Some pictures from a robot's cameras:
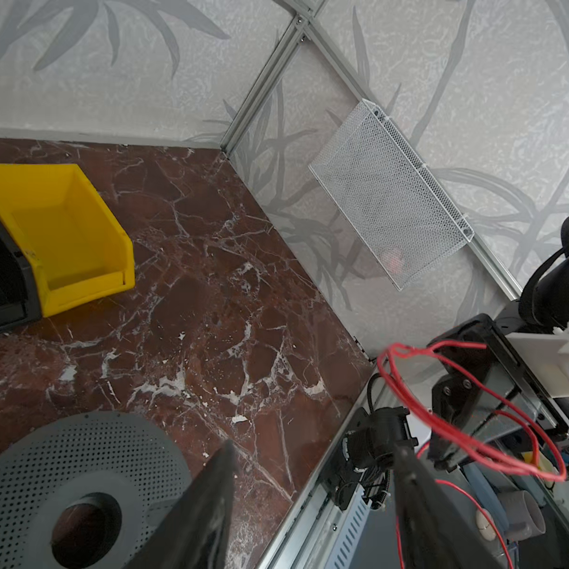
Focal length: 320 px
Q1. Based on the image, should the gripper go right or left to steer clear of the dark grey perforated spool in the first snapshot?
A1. right

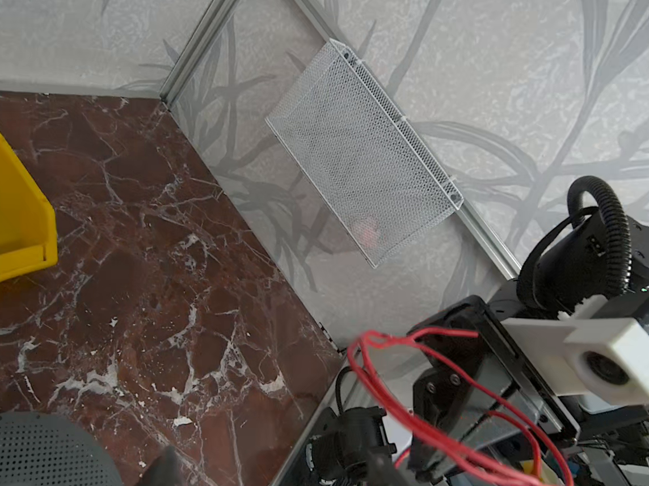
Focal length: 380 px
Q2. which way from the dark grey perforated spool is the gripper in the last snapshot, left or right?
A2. right

